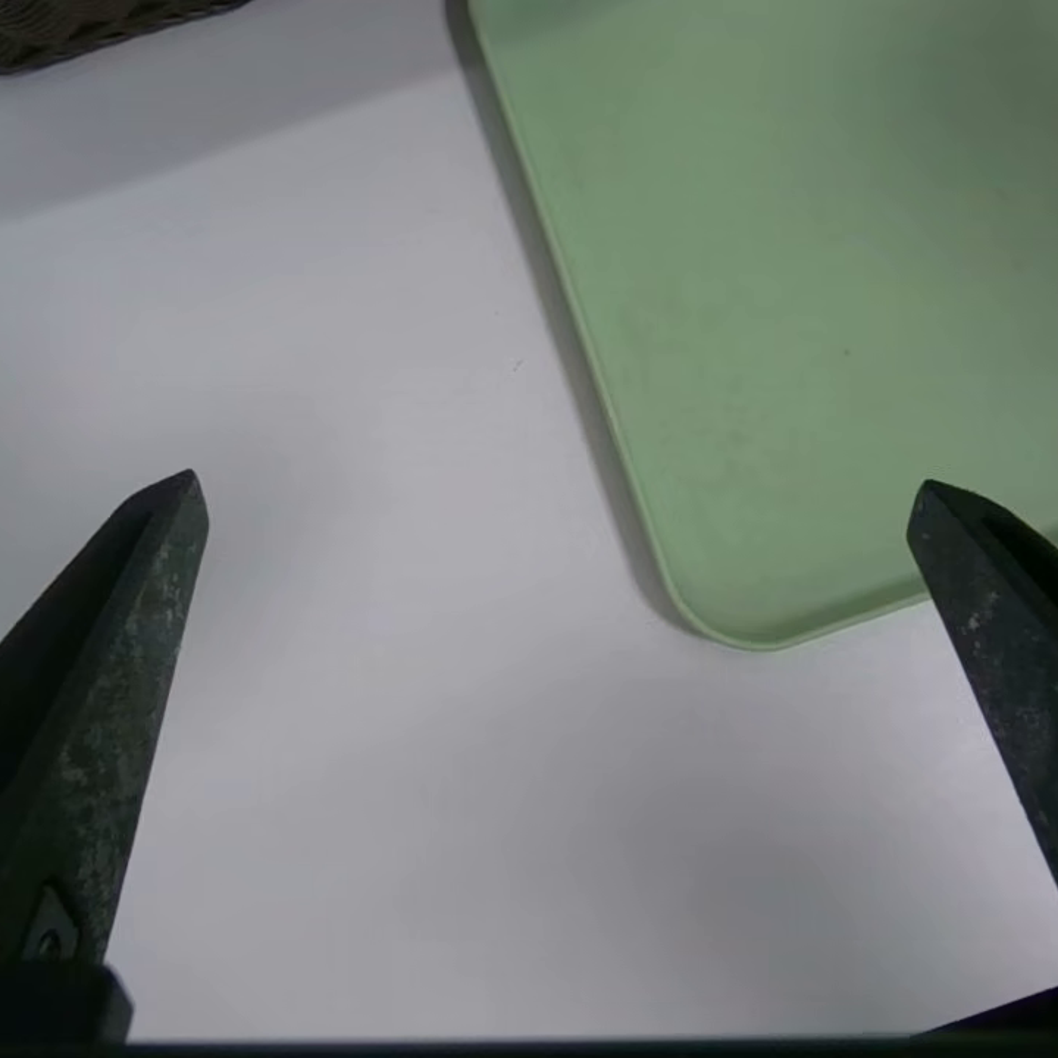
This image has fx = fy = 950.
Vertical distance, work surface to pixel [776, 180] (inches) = 0
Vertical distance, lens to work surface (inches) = 13
